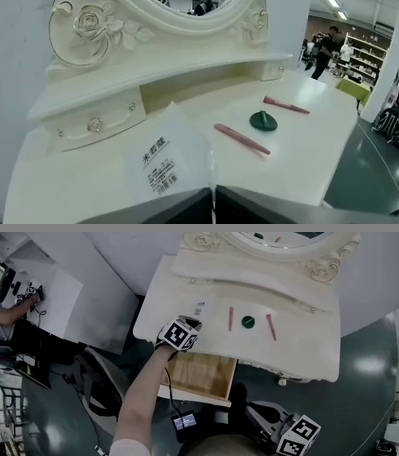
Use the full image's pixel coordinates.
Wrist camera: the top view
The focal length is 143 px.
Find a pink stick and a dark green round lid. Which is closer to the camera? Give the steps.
Pink stick: pixel (240, 140), depth: about 23.5 cm
Dark green round lid: pixel (262, 122), depth: about 26.0 cm
Depths: 23.5 < 26.0
Answer: pink stick
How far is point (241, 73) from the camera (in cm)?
51.8
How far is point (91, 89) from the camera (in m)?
0.180
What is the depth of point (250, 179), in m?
0.177
